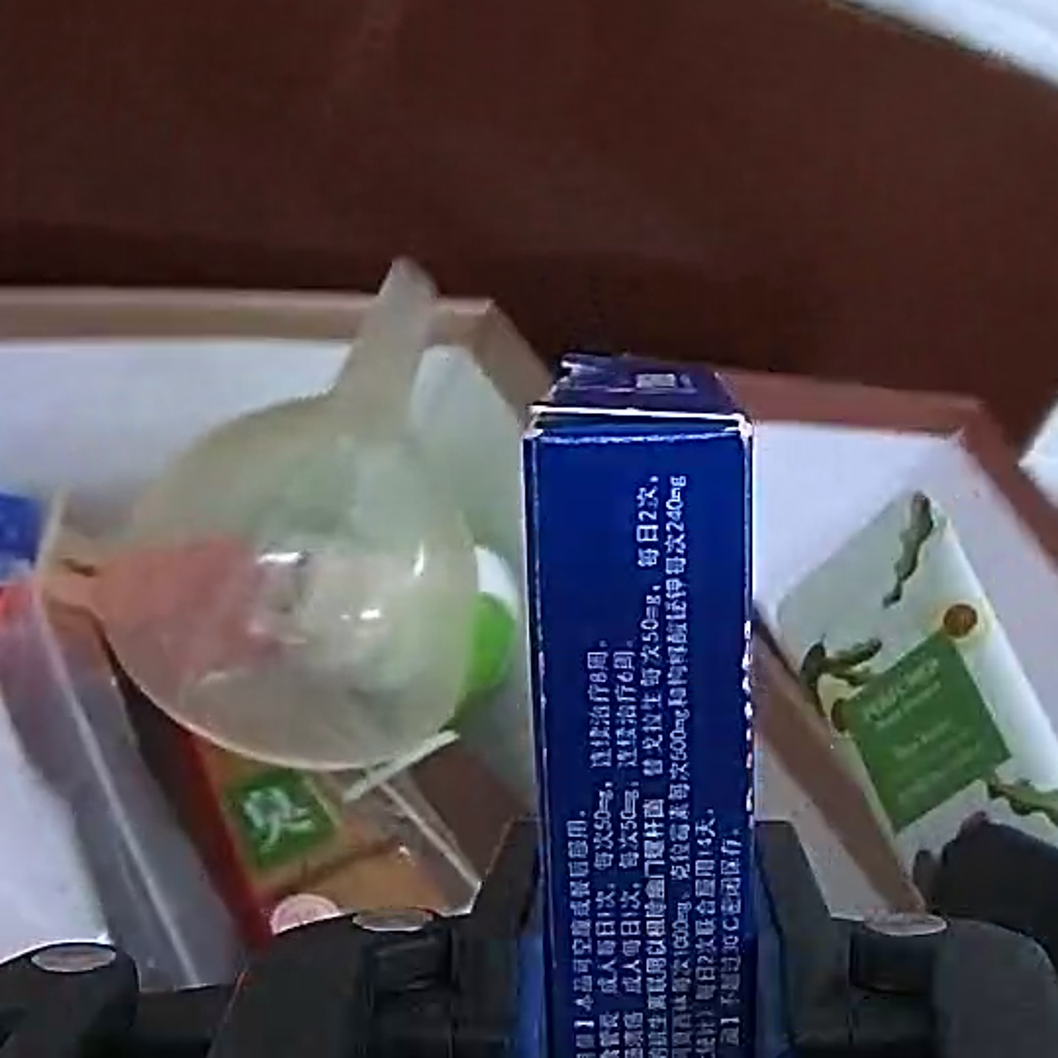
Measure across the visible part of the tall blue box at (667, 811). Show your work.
Actual size ≈ 1.7 cm
Edges: (537, 813), (754, 811)
Size in the image = √((754 − 537)² + (813 − 811)²) = 217 px
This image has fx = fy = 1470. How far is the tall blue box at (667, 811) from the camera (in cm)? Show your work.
Distance from the camera = focal length × actual size / size in the image = 1470 × 1.7 / 217 = 11.5 cm
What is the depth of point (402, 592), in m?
0.320
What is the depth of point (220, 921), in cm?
27.8
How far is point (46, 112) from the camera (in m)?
0.311
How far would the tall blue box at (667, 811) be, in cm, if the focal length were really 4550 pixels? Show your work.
Distance from the camera = focal length × actual size / size in the image = 4550 × 1.7 / 217 = 35.6 cm
